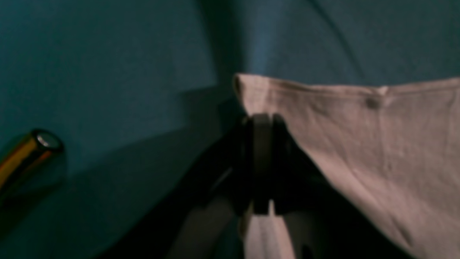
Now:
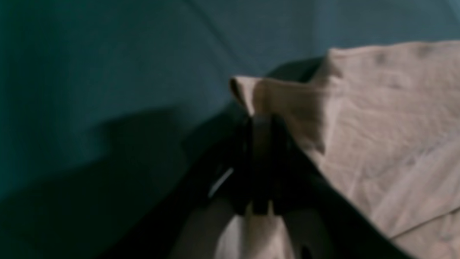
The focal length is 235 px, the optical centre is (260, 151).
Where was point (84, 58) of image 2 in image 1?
[183, 45]
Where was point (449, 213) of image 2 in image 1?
out of view
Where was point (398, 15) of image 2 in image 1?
out of view
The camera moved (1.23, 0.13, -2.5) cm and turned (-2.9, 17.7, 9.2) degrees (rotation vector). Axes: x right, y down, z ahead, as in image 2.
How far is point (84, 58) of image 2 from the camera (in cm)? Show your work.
Same point in image 1: (183, 45)
Lens distortion: small
With the camera's turn undone = (183, 45) rotated by (2.9, -17.7, -9.2) degrees = (65, 32)
Shift in y = 32 − 58 = -26 px
Pixels from centre = 32 − 151 = -119 px
Depth = (focal length × move down − pixels from centre × move ahead) / shift = (235 × 0.13 − (-119) × (-2.5)) / (-26) = (30.55 − 297.5) / (-26) = -266.95 / (-26) = 10.3 cm
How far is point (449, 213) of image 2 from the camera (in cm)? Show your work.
Same point in image 1: out of view, so can't triangulate
Depth by eye ≈ 22.7 cm
